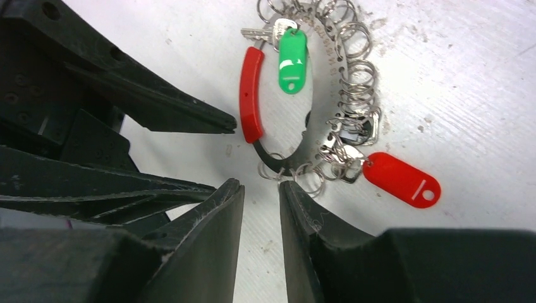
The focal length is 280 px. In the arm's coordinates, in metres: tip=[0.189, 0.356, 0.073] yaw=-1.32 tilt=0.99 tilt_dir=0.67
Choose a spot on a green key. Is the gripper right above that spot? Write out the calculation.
Green key: pixel (292, 42)
Spot straight below the gripper: (309, 175)
Gap right in the picture ≈ -0.012 m
Gap up in the picture ≈ 0.102 m
Picture right, in the arm's axes = (cos(yaw), sin(yaw)) = (cos(-1.32), sin(-1.32)) = (0.248, -0.969)
Picture up, in the arm's axes = (-sin(yaw), cos(yaw)) = (0.969, 0.248)
Move = gap right · picture right + gap up · picture up = -0.012 · (0.248, -0.969) + 0.102 · (0.969, 0.248) = (0.096, 0.037) m
New position = tip + move = (0.189, 0.356) + (0.096, 0.037) = (0.285, 0.393) m
Length of the move = √(0.096² + 0.037²) = 0.103 m
Lined up (within 0.02 m)? 0.103 ≥ 0.02, so no
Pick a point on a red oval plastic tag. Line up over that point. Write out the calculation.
Red oval plastic tag: pixel (404, 181)
Spot straight below the gripper: (309, 175)
Gap right in the picture ≈ 0.065 m
Gap up in the picture ≈ -0.001 m
Picture right, in the arm's axes = (cos(yaw), sin(yaw)) = (cos(-1.32), sin(-1.32)) = (0.248, -0.969)
Picture up, in the arm's axes = (-sin(yaw), cos(yaw)) = (0.969, 0.248)
Move = gap right · picture right + gap up · picture up = 0.065 · (0.248, -0.969) + (-0.001) · (0.969, 0.248) = (0.015, -0.063) m
New position = tip + move = (0.189, 0.356) + (0.015, -0.063) = (0.204, 0.293) m
Length of the move = √(0.015² + (-0.063)²) = 0.065 m
Already lined up (within 0.02 m)? 0.065 ≥ 0.02, so no
